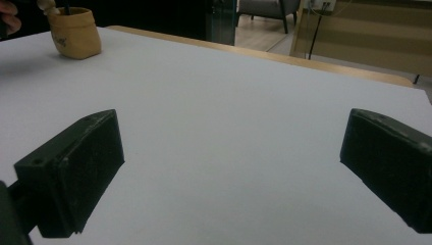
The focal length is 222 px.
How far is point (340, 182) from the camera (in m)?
0.19
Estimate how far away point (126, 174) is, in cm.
19.8
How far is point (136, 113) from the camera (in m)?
0.28
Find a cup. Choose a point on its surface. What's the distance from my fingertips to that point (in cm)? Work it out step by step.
Where the fingertips would meet: pixel (233, 135), depth ≈ 11.2 cm
Cup: pixel (77, 31), depth ≈ 38.9 cm
Forward = object depth - fingertip depth = 38.9 - 11.2 = 27.7 cm
Right of the fingertips ≈ -25.5 cm
Down from the fingertips ≈ -16.8 cm
Straight-line distance = √(forward² + right² + down²) = √(27.7² + (-25.5)² + (-16.8)²) = 41.2 cm
